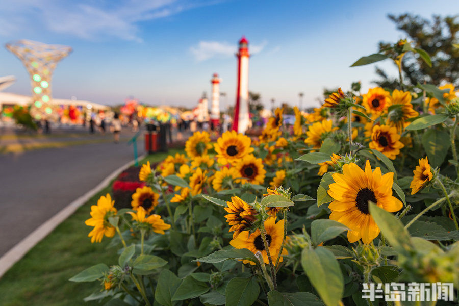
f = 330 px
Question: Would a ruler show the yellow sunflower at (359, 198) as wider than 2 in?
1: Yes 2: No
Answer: 1

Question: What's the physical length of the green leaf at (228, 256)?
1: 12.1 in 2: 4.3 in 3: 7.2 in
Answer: 2

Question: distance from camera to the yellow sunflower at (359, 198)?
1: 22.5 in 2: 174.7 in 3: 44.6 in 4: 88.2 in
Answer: 1

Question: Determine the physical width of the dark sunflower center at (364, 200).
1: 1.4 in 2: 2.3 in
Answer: 1

